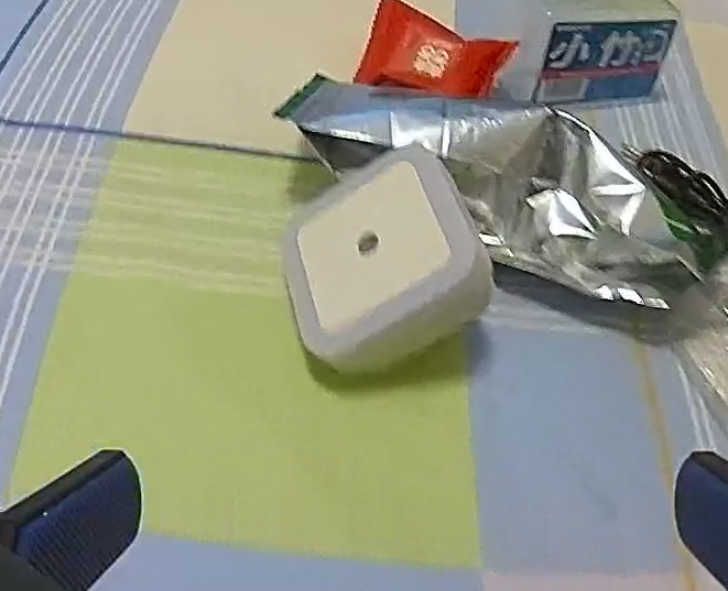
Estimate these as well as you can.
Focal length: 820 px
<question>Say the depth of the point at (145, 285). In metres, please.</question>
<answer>The depth is 0.276 m.</answer>
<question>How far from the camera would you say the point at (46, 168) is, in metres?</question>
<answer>Estimated at 0.303 m.</answer>
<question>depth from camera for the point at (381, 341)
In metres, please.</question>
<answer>0.245 m or so.</answer>
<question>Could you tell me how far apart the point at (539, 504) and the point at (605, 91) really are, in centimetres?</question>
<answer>That's roughly 21.0 cm.</answer>
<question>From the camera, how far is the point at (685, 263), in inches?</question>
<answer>I'd say 10.6 in.</answer>
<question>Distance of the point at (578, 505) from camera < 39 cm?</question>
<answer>Yes.</answer>
